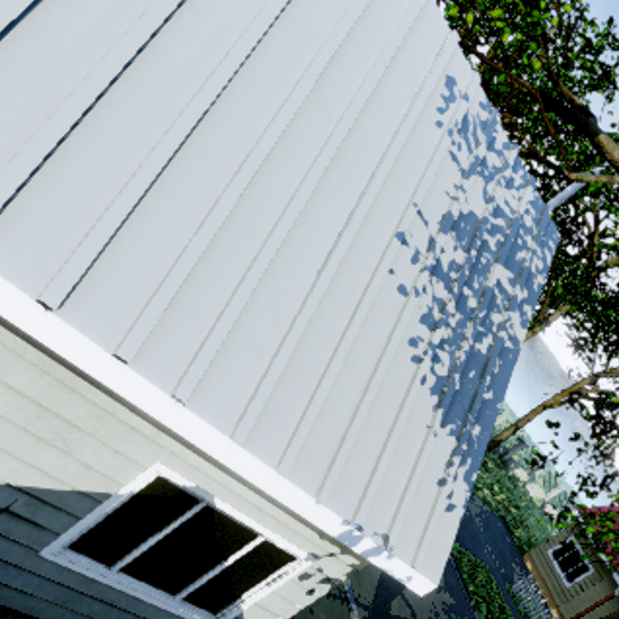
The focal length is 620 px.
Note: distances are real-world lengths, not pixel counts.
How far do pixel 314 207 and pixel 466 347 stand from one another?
7.38 feet

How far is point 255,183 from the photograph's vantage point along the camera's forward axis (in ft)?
16.0

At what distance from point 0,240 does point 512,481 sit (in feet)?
127

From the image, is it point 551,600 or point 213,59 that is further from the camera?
point 551,600

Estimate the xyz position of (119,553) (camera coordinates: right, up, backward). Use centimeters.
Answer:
(-167, -219, -557)

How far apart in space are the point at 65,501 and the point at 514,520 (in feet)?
92.9

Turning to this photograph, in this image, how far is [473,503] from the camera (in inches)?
1002

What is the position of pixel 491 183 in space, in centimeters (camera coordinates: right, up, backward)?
(205, 136, -701)

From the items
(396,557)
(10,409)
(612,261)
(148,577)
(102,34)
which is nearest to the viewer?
(102,34)

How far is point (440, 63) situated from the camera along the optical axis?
6.48m

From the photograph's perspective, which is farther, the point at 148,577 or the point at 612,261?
the point at 612,261

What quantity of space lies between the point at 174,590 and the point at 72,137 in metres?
4.13

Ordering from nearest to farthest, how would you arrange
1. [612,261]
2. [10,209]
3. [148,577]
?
[10,209], [148,577], [612,261]

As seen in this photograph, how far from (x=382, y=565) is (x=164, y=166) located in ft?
12.2

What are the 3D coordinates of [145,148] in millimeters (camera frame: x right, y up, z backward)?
(-989, 962, -4325)

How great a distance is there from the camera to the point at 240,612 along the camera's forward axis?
616 cm

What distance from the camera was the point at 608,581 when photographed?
23.1 metres

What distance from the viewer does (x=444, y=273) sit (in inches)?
247

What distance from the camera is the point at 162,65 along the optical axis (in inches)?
177

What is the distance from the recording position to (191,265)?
437 centimetres

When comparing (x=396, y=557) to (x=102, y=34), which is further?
(x=396, y=557)

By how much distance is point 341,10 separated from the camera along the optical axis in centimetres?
567

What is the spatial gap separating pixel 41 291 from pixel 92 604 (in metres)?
3.48
